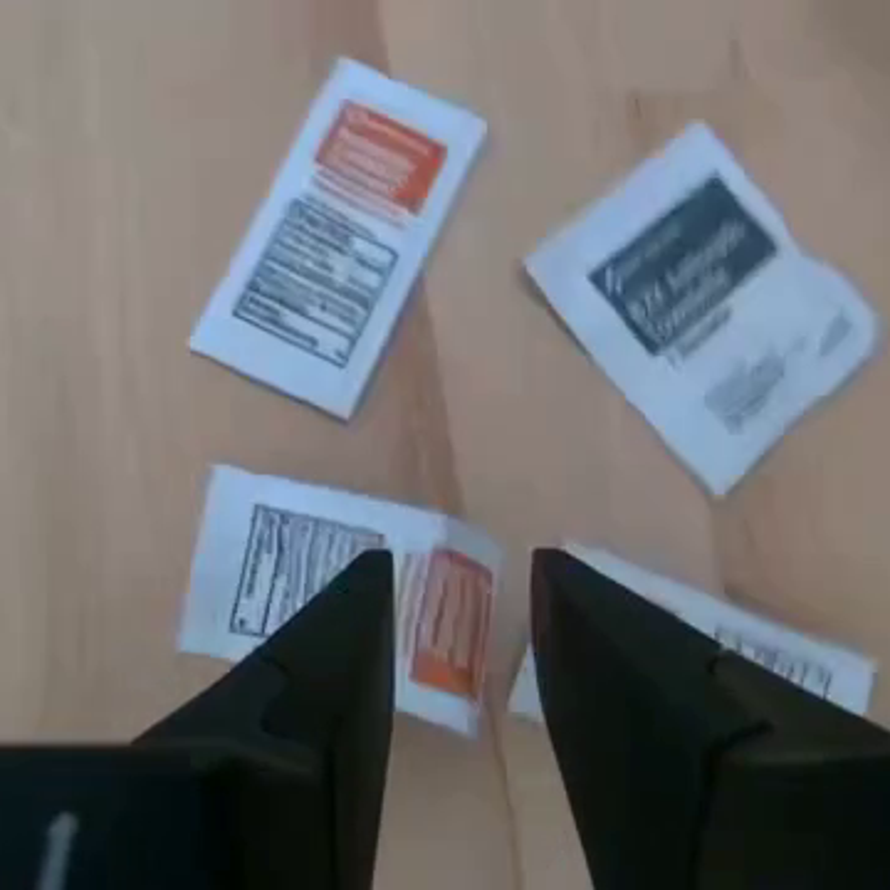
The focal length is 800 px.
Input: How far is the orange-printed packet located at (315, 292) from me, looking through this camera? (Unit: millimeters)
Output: 144mm
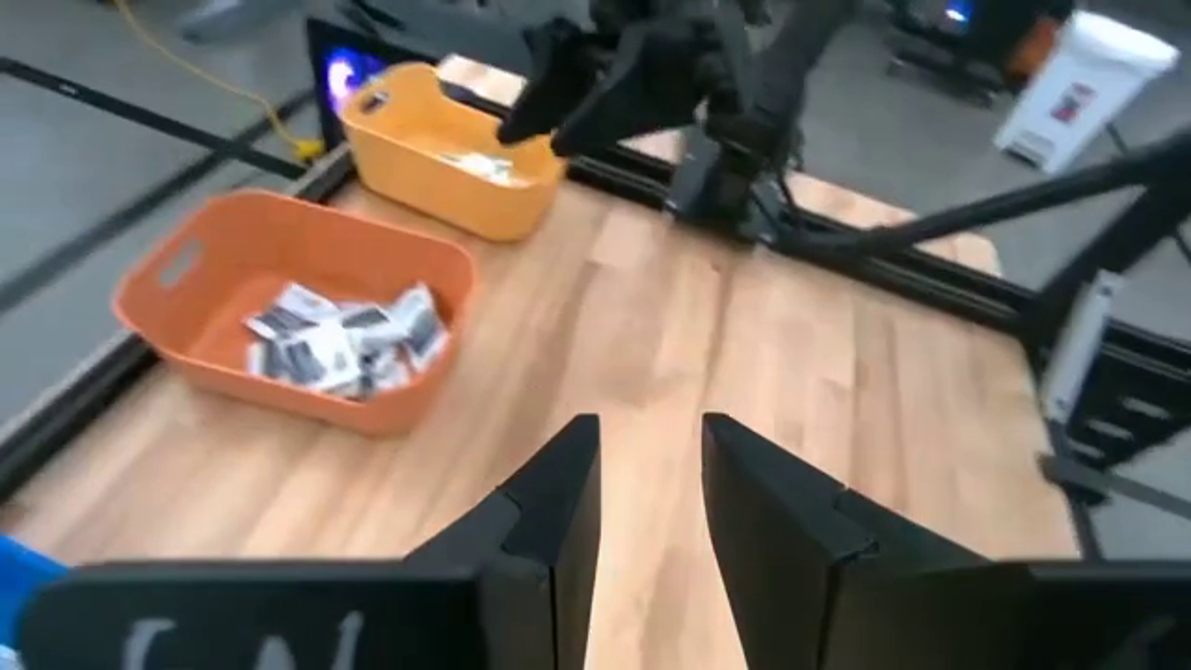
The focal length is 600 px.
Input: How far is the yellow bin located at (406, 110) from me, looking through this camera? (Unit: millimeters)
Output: 639mm
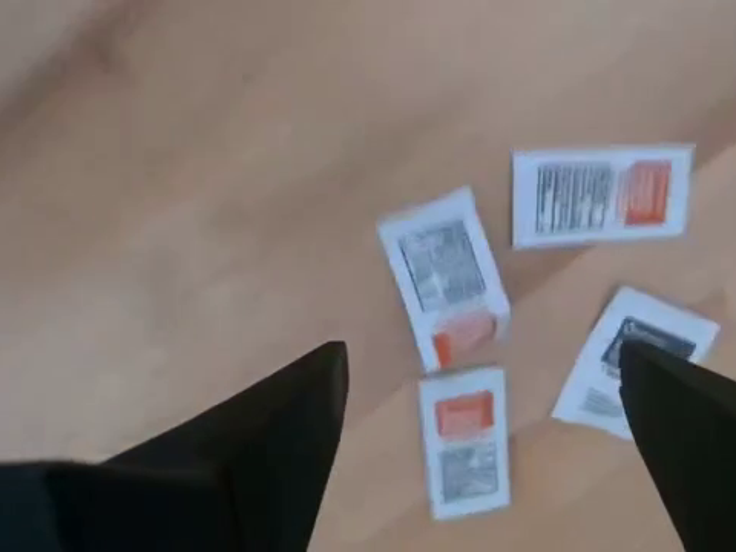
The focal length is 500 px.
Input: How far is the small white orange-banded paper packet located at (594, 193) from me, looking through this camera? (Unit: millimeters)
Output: 167mm
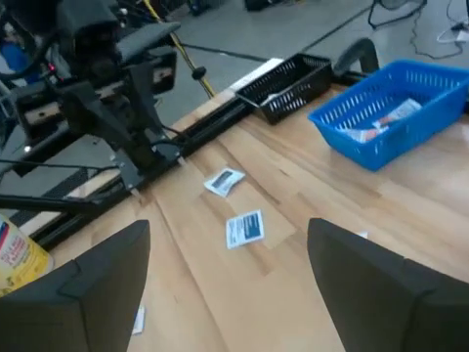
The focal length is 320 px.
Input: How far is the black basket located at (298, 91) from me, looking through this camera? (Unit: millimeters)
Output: 541mm
